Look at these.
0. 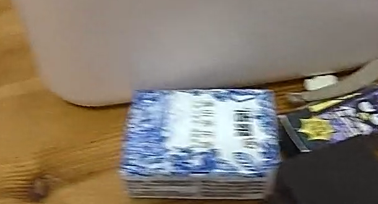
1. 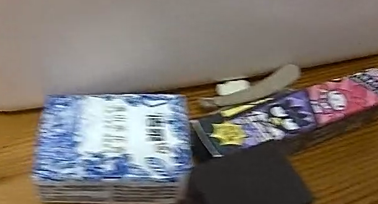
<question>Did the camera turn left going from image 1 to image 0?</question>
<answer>yes</answer>
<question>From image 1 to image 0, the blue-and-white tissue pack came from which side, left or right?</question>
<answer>left</answer>
